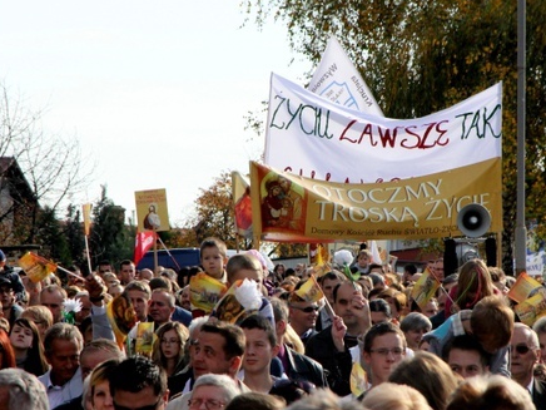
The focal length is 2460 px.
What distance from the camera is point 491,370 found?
13762 millimetres

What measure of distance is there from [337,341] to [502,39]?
2792cm

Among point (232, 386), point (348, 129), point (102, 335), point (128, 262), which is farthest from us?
point (128, 262)

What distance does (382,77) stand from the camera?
4945 cm

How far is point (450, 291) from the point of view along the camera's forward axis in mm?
20765

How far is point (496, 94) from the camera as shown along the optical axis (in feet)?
89.2

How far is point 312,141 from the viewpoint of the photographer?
2708 cm

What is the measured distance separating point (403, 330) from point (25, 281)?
1698 cm

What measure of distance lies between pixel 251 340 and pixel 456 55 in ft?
110

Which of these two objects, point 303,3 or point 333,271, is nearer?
point 333,271

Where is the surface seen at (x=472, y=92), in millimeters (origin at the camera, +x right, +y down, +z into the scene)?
(3805, -2147, 46892)

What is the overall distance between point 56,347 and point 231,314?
1.22 meters

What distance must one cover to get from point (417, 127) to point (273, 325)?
11896 millimetres

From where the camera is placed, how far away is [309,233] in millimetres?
25047

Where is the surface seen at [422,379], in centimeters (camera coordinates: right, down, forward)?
(66, 77, 1083)

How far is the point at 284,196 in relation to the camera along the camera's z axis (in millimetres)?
25061

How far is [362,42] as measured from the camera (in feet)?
173

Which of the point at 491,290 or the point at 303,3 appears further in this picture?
the point at 303,3

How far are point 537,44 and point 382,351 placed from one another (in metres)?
31.0

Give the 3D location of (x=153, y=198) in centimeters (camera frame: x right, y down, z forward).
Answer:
(-176, -9, 3633)

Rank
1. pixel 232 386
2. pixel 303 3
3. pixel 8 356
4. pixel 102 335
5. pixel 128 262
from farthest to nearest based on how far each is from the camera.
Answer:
pixel 303 3, pixel 128 262, pixel 102 335, pixel 8 356, pixel 232 386

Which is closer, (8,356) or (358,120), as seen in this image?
(8,356)

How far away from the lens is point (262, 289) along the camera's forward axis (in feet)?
64.4
